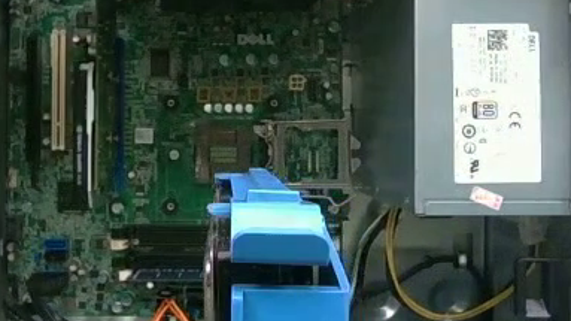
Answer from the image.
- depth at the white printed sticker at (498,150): 28.7cm
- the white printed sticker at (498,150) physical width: 4.2cm
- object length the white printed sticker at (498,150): 7.7cm
